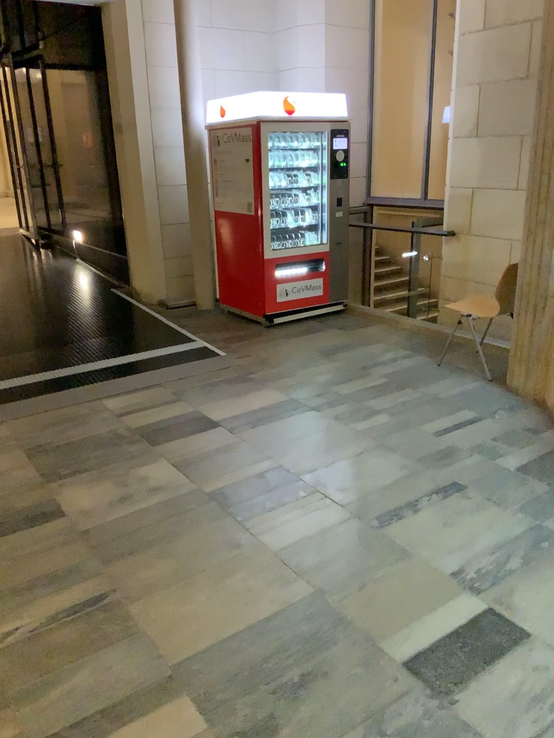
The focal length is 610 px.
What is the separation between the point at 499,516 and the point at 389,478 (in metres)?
0.56

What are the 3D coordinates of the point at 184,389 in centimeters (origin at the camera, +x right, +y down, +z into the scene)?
(-64, 20, 433)

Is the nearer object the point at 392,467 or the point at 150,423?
the point at 392,467

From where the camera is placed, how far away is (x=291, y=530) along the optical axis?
8.81ft

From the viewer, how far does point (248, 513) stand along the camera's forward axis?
2.83 metres

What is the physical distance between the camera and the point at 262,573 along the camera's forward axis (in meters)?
2.41

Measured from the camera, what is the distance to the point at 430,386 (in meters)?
4.23

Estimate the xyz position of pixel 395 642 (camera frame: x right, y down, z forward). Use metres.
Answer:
(0.40, 0.94, 2.04)

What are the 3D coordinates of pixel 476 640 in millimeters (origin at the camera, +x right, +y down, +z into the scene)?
(667, 930, 2043)

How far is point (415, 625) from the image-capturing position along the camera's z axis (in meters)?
2.11

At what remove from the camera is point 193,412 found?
3951 mm

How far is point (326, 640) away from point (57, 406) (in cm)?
266

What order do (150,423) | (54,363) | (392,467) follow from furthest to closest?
(54,363) > (150,423) > (392,467)

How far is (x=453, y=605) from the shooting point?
2.20 meters

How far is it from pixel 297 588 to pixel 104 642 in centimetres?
71

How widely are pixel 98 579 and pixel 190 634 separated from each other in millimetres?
500

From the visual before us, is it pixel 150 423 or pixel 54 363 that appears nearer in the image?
pixel 150 423

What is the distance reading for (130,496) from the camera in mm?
2988

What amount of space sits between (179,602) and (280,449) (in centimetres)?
129

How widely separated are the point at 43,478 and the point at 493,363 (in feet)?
10.5

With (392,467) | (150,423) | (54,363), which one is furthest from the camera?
(54,363)

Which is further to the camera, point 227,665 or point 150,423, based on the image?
point 150,423

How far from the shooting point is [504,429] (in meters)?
3.56
